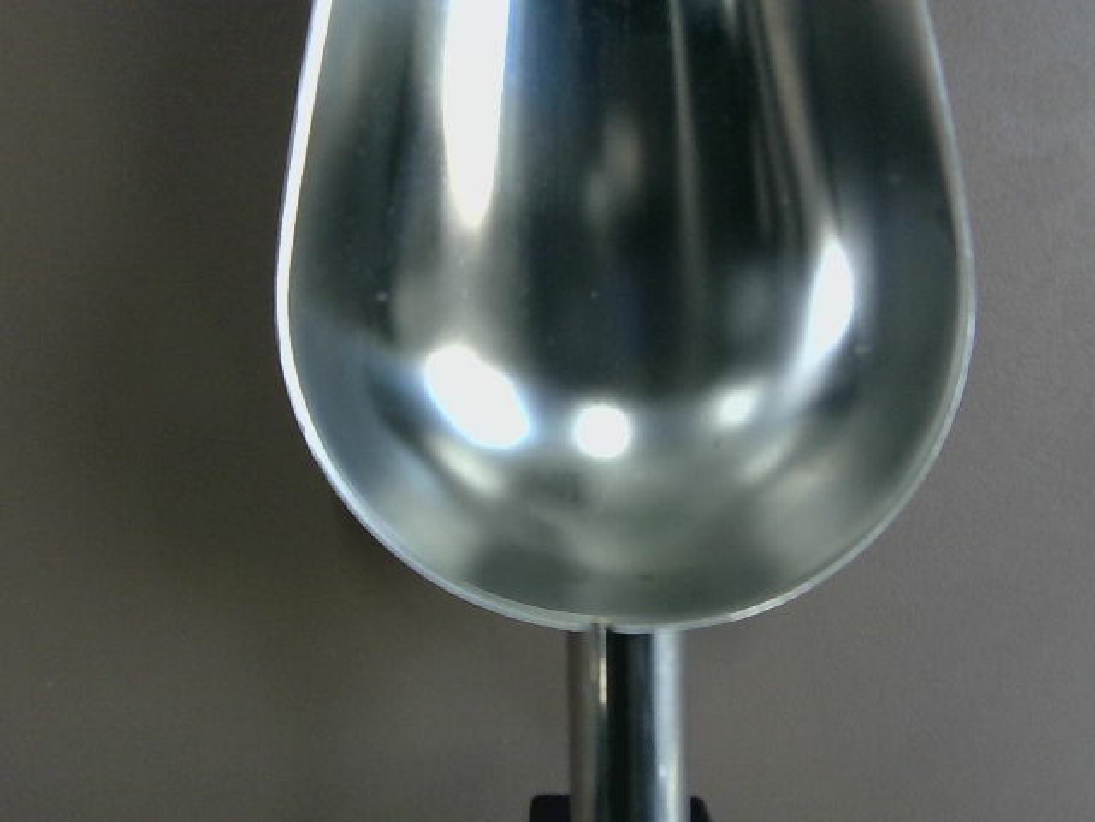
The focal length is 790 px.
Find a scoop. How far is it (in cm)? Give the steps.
Position in the image: (627, 307)
Opposite edges: (295, 411), (953, 411)
Apparent size = 953 - 295 = 658 px
Real size ≈ 10.7 cm
Depth = focal length * real size / apparent size = 790 * 10.7 / 658 = 12.8 cm
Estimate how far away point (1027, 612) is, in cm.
17.2
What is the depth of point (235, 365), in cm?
15.5
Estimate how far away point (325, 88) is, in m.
0.117
